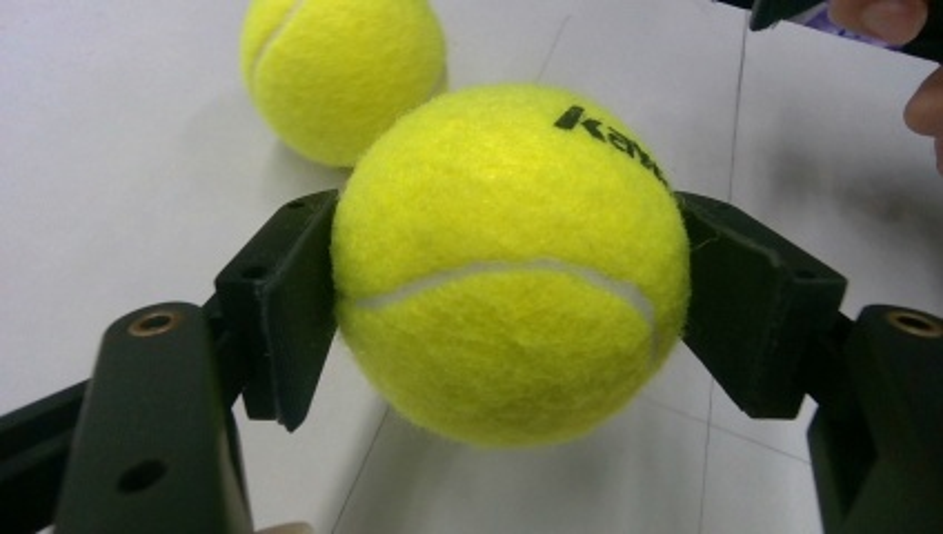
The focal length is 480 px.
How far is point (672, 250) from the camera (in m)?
0.066
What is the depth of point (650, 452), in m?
0.141
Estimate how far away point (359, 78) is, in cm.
13.5
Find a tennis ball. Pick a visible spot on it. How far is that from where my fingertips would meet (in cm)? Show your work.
Where the fingertips would meet: pixel (492, 246), depth: about 10.8 cm
Tennis ball: pixel (341, 56), depth: about 13.2 cm
Forward = object depth - fingertip depth = 13.2 - 10.8 = 2.4 cm
Right of the fingertips: about -4.0 cm
Down from the fingertips: about -5.3 cm
Straight-line distance = sqrt(forward^2 + right^2 + down^2) = sqrt(2.4^2 + (-4.0)^2 + (-5.3)^2) = 7.1 cm
